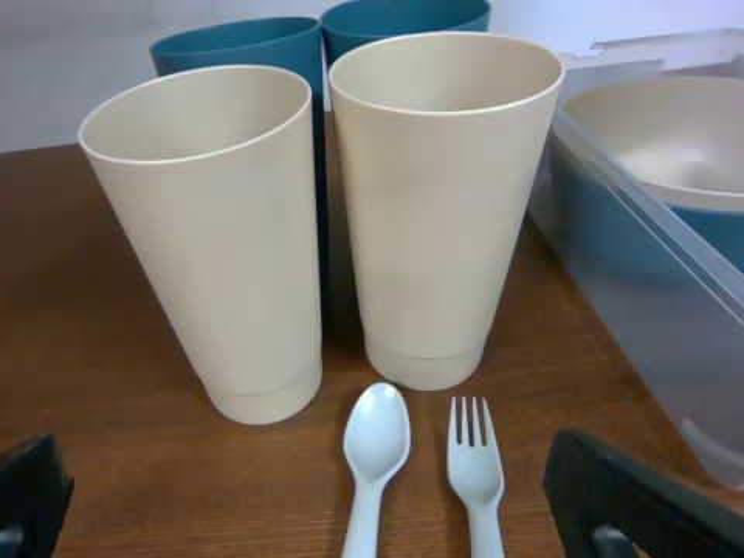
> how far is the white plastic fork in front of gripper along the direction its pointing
The white plastic fork: 11.2 cm.
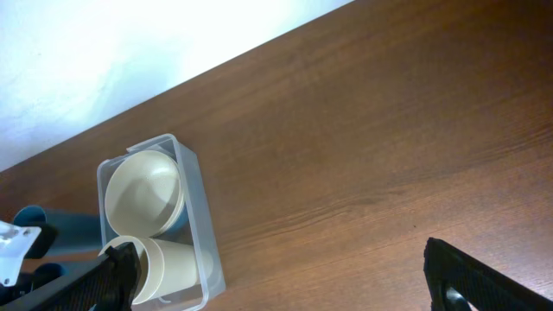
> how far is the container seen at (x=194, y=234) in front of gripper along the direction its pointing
The container seen at (x=194, y=234): 29.8 cm.
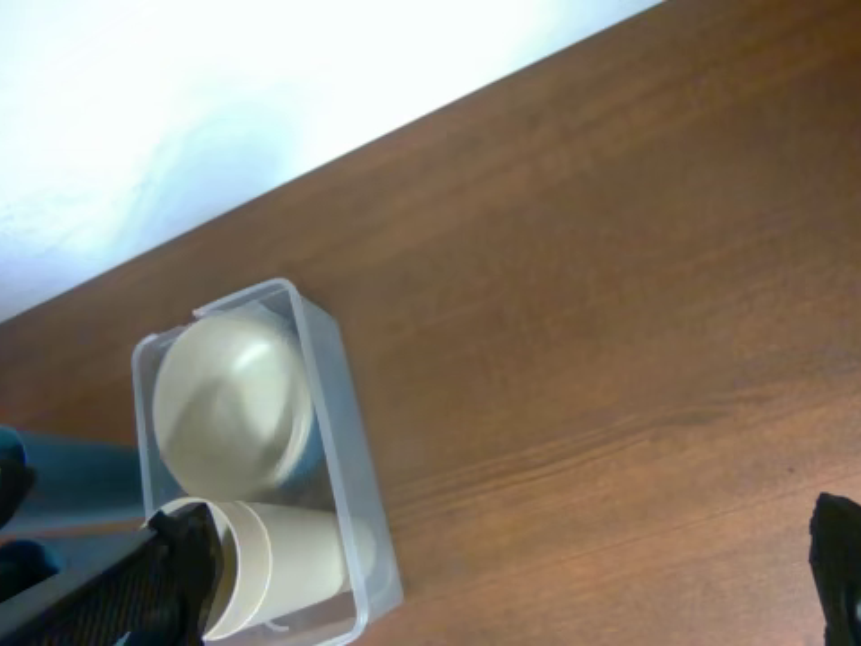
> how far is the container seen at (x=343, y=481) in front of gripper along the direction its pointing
The container seen at (x=343, y=481): 31.1 cm.
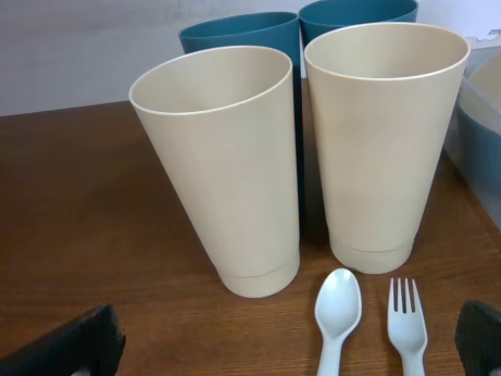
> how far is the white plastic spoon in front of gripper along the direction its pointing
The white plastic spoon: 12.6 cm.
